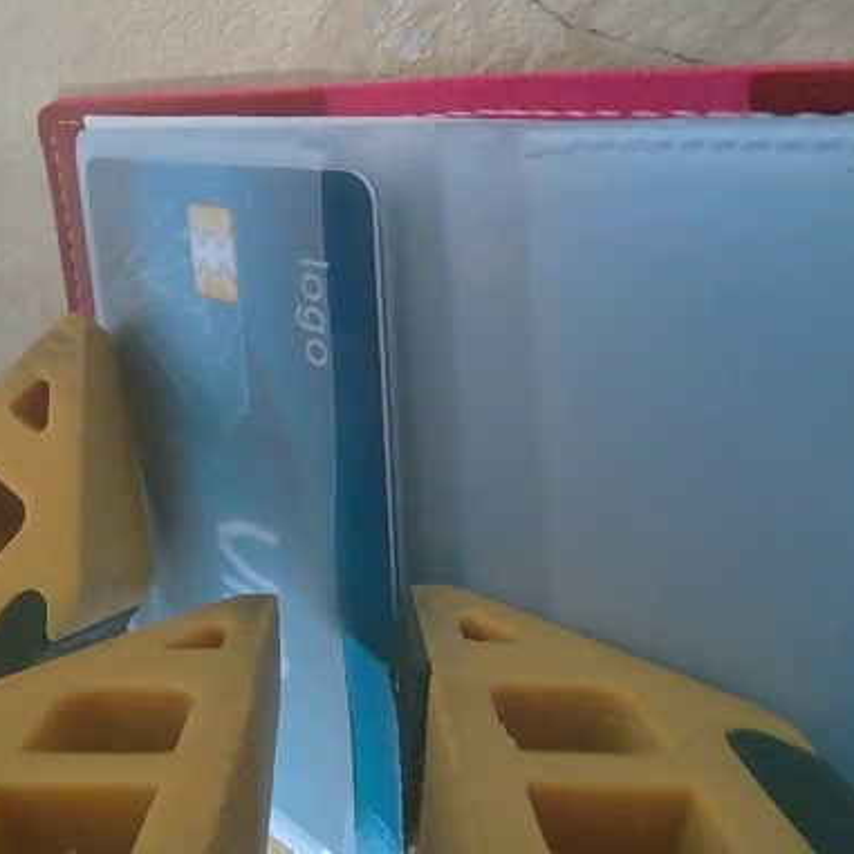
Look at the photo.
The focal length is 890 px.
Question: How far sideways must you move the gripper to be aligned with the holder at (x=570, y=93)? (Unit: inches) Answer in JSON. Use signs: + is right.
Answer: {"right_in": 0.7}

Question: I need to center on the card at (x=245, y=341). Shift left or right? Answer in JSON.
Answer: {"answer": "left"}

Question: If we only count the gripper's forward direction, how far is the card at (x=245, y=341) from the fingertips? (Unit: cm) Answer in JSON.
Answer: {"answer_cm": 2.0}

